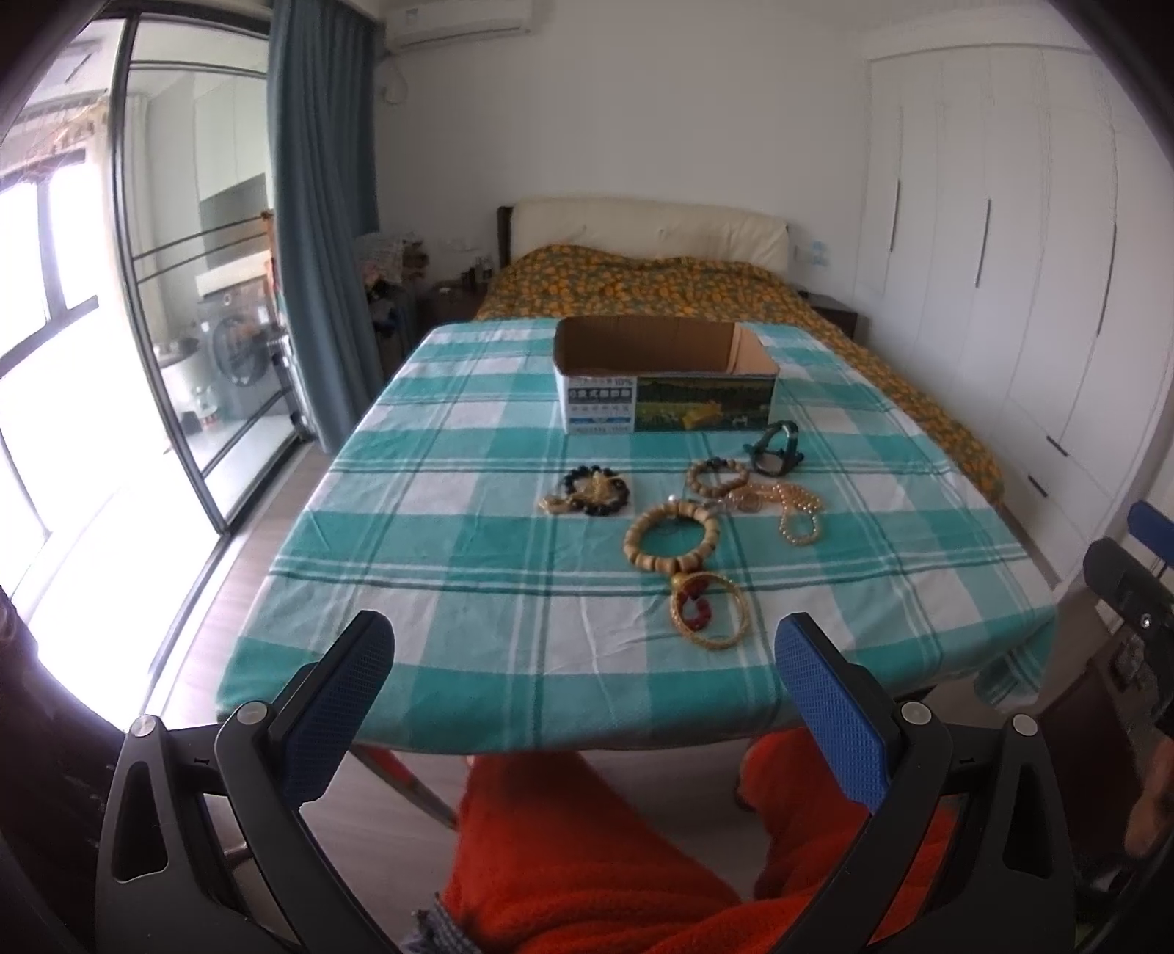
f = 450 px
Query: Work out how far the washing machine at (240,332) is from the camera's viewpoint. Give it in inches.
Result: The washing machine at (240,332) sits about 71.2in away.
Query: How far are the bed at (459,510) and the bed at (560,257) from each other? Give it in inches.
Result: About 82.1in, straight-line.
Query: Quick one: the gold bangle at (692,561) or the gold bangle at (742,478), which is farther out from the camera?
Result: The gold bangle at (742,478) sits farther back.
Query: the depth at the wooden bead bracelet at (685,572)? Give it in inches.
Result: Roughly 14.4in from the viewpoint.
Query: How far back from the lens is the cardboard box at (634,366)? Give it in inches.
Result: The camera is 28.0in from the cardboard box at (634,366).
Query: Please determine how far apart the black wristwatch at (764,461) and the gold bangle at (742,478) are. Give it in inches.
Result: It comes to 2.0in.
